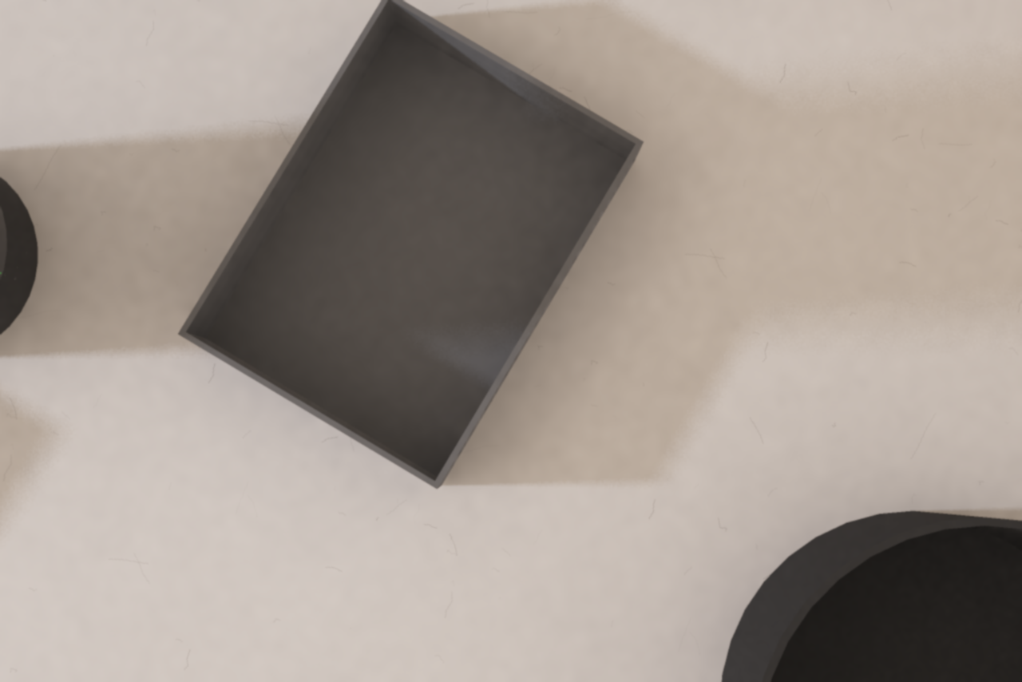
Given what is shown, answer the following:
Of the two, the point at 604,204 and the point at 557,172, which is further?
the point at 557,172

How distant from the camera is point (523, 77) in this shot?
1.963 feet

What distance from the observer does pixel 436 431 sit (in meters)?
0.628

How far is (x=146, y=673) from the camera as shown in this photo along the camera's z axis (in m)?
0.625

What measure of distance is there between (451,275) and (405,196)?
39 millimetres

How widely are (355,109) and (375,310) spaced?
0.087m

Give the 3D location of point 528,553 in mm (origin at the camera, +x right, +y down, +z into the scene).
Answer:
(7, 89, 628)

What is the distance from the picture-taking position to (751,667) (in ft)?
1.835

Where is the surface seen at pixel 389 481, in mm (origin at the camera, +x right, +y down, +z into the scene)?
(-51, 59, 630)

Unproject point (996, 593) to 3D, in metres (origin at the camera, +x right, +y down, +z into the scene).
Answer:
(0.203, 0.106, 0.623)

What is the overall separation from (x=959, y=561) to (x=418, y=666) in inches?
9.08

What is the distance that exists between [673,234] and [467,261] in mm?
89

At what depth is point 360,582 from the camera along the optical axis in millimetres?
627

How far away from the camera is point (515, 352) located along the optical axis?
59.1 centimetres

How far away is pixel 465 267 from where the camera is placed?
0.632 meters

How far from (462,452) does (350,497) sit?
51 mm

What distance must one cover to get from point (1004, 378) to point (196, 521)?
0.347m

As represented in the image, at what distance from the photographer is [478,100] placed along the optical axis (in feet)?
2.089

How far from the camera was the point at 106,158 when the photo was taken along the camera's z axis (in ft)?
2.093
